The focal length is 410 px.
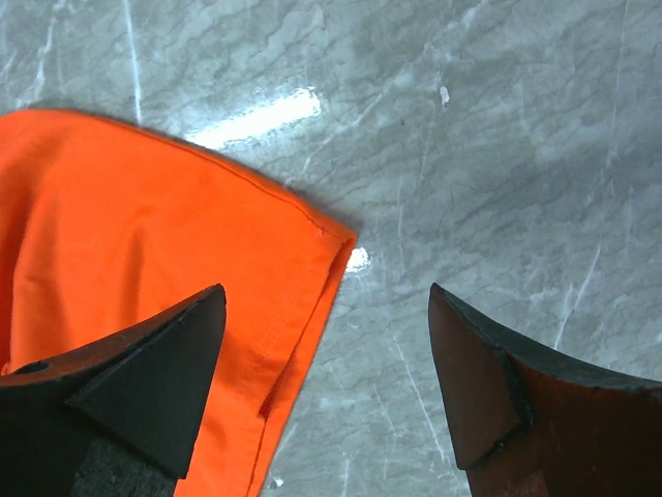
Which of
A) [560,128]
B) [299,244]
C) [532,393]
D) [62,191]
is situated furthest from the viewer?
[62,191]

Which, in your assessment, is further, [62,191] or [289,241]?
[62,191]

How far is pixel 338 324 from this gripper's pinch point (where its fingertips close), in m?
0.08

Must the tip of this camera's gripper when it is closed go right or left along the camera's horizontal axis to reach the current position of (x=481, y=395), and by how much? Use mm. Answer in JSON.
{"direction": "right", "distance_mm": 38}

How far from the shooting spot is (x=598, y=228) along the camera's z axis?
0.18m

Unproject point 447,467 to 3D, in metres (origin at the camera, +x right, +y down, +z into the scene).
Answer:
(0.065, 0.133, 0.243)

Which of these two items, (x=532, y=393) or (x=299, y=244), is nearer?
(x=532, y=393)

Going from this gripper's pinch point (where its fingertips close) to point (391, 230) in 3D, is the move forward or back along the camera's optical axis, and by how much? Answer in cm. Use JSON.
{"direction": "forward", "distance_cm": 5.5}

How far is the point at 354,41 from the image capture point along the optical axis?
18.1cm

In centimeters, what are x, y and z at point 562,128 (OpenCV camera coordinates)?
(9.7, -5.1, 17.5)

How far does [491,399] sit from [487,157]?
128mm

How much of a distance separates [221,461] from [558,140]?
28.1cm

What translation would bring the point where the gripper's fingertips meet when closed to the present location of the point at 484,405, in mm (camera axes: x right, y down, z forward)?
(38, 17, -59)

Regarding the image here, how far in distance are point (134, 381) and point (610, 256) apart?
19.9 cm

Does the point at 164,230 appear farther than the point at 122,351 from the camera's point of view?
Yes

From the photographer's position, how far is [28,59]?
0.22m

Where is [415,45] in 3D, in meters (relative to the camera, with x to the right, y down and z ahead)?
(0.033, -0.088, 0.176)

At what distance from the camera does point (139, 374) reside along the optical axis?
8.6 centimetres

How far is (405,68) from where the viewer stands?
0.590 ft

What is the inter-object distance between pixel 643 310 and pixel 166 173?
24.8 centimetres

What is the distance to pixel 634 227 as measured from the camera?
18.1 cm

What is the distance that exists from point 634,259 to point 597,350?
5.0cm

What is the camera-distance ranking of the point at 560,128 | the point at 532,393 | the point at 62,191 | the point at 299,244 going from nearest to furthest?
the point at 532,393 → the point at 560,128 → the point at 299,244 → the point at 62,191

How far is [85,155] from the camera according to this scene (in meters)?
0.22

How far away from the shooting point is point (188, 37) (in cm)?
19.5

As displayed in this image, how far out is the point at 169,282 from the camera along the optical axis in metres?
0.24

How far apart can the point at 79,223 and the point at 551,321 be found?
269 millimetres
